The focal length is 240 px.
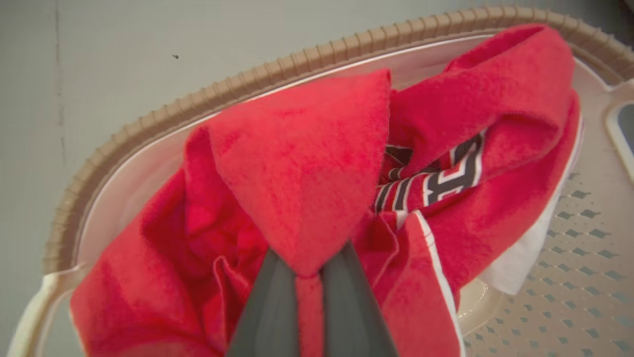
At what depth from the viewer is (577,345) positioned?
144 millimetres

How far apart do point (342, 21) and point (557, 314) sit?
14.15 inches

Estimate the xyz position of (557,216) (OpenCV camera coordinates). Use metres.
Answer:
(0.168, 0.032, 0.162)

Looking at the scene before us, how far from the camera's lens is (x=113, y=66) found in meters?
0.330

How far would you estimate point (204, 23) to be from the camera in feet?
1.078

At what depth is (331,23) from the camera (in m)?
0.310

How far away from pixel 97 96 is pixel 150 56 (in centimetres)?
9.2

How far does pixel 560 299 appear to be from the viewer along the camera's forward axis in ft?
0.539

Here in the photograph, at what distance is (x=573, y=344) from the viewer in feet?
0.479

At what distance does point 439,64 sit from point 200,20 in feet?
1.116

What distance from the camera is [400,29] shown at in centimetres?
11.2

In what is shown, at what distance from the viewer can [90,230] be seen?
0.109 m

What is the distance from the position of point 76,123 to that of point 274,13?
0.311m

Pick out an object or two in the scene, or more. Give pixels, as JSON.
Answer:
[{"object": "basket", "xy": [213, 91]}, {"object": "red clothing", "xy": [296, 163]}]

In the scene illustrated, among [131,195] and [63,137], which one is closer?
[131,195]

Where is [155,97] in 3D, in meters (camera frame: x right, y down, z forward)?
(-0.213, -0.097, 0.312)

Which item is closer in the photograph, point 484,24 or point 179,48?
point 484,24

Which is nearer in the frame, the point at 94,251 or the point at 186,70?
the point at 94,251
